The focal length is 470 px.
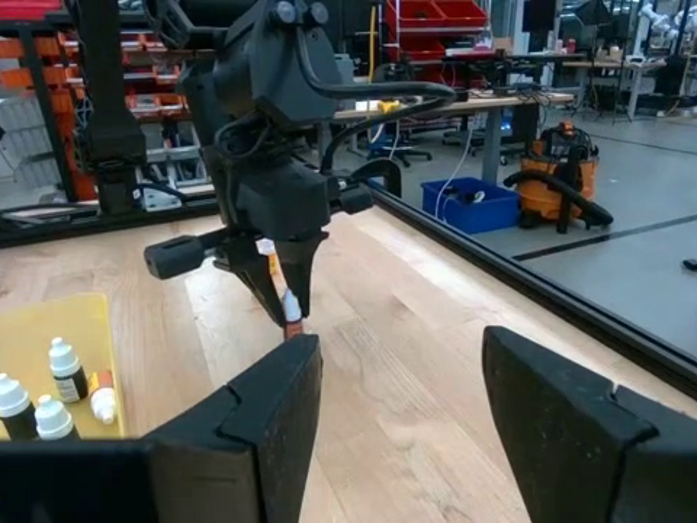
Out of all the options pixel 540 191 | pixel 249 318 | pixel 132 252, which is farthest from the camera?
pixel 540 191

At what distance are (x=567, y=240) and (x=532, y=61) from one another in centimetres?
183.0

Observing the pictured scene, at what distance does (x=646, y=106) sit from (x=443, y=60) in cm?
257.5

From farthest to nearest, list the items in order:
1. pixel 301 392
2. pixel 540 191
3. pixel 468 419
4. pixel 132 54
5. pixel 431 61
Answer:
pixel 431 61, pixel 540 191, pixel 132 54, pixel 468 419, pixel 301 392

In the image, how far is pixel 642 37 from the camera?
14.160 feet

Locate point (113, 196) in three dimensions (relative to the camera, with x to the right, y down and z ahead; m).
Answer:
(-0.326, -0.090, 0.659)

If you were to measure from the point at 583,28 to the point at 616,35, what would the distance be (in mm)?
379

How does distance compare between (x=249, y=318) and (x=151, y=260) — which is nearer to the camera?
(x=151, y=260)

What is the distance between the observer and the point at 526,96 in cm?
285.7

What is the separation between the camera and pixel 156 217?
0.69 meters

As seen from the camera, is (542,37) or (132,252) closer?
(132,252)

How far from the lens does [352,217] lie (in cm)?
68.8

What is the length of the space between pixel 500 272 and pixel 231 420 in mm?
462

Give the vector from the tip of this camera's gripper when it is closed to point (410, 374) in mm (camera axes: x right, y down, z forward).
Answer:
(33, 65, 242)

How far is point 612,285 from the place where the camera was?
2085mm

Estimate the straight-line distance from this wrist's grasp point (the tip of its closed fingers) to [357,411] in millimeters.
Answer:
222

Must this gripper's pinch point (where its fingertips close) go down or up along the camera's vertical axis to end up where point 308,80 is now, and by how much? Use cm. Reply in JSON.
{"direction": "up", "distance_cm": 12.3}

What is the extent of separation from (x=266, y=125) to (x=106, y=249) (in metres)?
0.41

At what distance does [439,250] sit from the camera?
0.56 meters

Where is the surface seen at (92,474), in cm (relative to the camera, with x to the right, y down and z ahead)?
(-1.9, 1.6, 3.5)

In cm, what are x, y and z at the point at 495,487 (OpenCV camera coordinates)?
(8.1, 12.4, 25.4)

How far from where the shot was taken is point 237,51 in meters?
0.27

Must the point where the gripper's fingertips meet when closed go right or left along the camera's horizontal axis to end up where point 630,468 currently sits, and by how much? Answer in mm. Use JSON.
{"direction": "right", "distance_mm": 22}

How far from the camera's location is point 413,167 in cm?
391.5

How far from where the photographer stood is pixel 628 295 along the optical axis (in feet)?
6.55

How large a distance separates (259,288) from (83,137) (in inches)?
15.47

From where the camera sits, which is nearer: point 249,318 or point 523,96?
point 249,318
